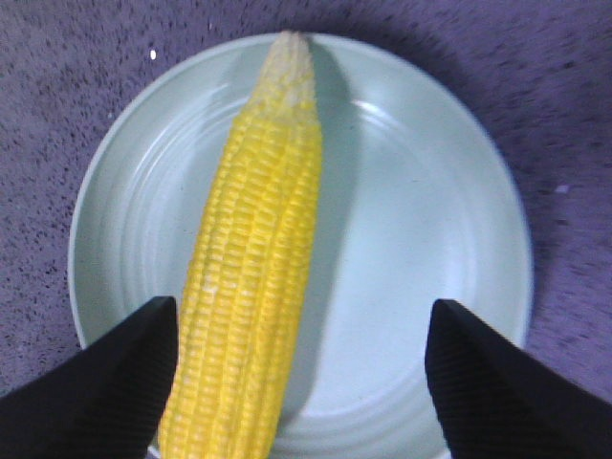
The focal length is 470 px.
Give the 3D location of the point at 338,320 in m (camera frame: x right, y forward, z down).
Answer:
(0.015, 0.210, 0.048)

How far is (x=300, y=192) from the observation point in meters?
0.18

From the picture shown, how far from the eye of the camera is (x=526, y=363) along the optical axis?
0.09 m

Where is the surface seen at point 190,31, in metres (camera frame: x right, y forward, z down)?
(-0.055, 0.233, -0.089)

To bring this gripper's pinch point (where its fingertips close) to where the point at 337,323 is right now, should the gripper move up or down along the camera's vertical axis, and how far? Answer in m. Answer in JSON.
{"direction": "down", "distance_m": 0.019}

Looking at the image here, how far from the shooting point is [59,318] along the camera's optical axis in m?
0.26

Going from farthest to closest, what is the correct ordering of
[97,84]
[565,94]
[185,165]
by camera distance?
[97,84], [185,165], [565,94]

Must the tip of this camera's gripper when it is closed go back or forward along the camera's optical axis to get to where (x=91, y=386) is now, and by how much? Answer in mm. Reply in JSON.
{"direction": "back", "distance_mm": 45}

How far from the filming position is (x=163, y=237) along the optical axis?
229 mm

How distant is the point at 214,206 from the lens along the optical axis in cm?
17.9

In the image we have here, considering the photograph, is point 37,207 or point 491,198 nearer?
point 491,198

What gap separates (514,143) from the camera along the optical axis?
19.6 cm

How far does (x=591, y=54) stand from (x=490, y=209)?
2.99 inches

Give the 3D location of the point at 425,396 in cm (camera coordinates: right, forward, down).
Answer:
(5.0, 19.5, 7.6)

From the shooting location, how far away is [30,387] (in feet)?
0.25

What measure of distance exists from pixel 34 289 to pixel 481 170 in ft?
0.77

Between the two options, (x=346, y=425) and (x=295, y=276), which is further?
(x=346, y=425)

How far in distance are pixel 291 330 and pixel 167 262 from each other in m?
0.08

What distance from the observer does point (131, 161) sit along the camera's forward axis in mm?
222

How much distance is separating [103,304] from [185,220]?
5.5 centimetres

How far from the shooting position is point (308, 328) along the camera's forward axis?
8.43 inches

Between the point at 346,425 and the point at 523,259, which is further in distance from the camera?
the point at 346,425

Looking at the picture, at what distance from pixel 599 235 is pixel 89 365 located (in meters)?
0.19

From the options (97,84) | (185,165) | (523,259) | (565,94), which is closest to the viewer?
(523,259)

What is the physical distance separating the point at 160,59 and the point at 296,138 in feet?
0.35

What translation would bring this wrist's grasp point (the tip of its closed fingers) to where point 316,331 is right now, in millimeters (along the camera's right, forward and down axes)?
(6, 93, 24)

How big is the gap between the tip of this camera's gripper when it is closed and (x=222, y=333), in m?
0.06
